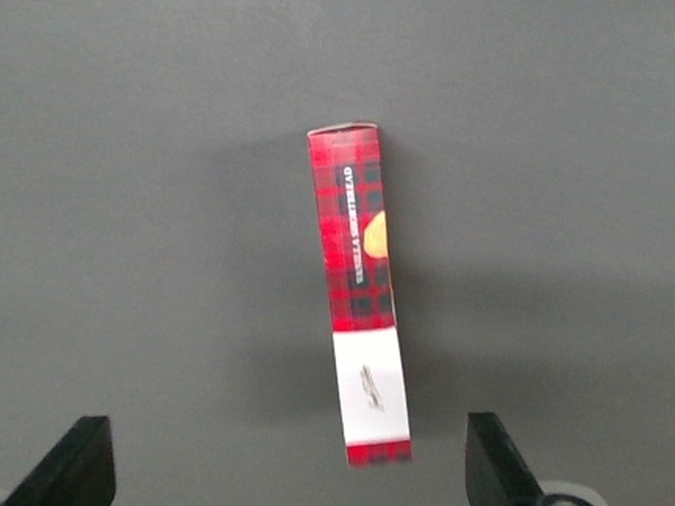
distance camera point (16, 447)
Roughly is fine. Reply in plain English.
The distance between the camera and point (16, 447) comes out to 0.50m.
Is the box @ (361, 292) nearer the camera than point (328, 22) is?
yes
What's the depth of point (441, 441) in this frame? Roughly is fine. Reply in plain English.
From the look of it, point (441, 441) is 0.49m from the camera.
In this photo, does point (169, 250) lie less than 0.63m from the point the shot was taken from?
yes
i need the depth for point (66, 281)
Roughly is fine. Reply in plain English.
The range from the camera to point (66, 281) is 0.47m.
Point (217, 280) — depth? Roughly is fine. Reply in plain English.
The camera sees point (217, 280) at a depth of 0.47m.
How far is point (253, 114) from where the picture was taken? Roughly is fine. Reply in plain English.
The camera depth at point (253, 114) is 0.44m.
